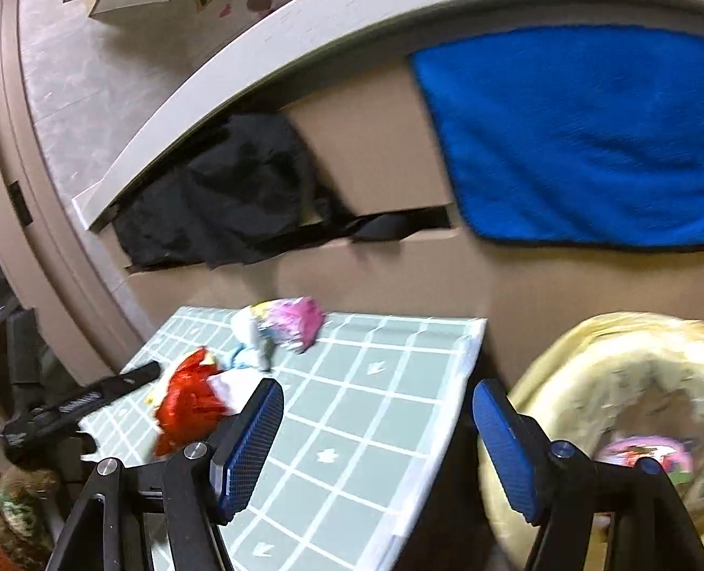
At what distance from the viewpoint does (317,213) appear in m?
0.306

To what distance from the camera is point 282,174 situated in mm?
311

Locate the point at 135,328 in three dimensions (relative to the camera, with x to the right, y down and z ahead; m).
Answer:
(-0.669, 0.124, 0.847)

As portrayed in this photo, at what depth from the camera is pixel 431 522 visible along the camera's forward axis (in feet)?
0.643

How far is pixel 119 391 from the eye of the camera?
20.6 cm

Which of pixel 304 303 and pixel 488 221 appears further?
pixel 304 303

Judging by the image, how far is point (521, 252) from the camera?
0.833 feet

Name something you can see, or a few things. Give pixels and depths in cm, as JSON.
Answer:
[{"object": "bin", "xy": [642, 443], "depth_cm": 18.0}, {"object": "brown cardboard wall", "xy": [374, 147], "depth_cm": 26.4}]

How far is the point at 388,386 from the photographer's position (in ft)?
0.944

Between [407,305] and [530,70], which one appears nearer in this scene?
[530,70]

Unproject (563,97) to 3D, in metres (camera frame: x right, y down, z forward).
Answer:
(0.137, -0.129, 0.159)

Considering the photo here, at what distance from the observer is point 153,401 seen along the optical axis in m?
0.403

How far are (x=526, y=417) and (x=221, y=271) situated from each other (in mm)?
502

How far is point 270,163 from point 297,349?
20.7 centimetres

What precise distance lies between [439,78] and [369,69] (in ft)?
0.198

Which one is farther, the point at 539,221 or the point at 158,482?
the point at 539,221

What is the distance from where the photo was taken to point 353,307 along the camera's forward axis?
0.399m

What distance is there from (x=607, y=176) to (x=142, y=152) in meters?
0.544
